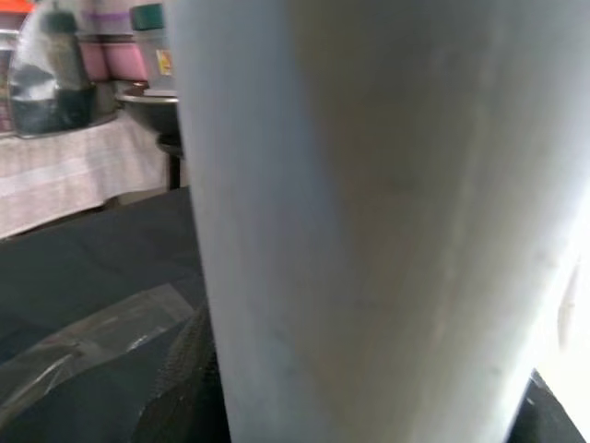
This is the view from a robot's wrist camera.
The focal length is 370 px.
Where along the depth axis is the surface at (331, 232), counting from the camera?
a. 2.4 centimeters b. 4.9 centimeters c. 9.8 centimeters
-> b
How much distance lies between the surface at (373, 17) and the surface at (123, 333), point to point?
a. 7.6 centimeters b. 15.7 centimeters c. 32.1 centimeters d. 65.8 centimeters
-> c
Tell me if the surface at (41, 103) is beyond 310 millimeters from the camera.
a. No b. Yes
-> b
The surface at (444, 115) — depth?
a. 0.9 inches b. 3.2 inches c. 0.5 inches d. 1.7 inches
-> d
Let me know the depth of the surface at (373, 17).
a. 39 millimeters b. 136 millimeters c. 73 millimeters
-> a
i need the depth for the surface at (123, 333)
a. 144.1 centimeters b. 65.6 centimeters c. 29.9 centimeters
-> c
